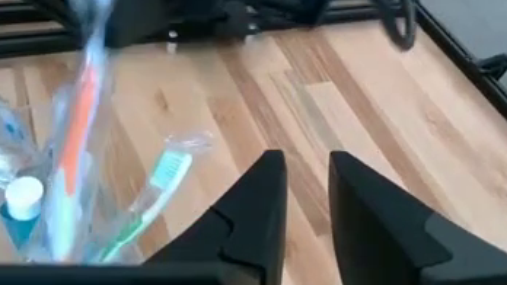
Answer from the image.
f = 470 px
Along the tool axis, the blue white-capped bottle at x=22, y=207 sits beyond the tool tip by 160 mm.
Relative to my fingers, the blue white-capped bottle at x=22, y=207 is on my left.
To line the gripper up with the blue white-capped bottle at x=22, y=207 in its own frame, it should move 165 mm to the left and 122 mm down.
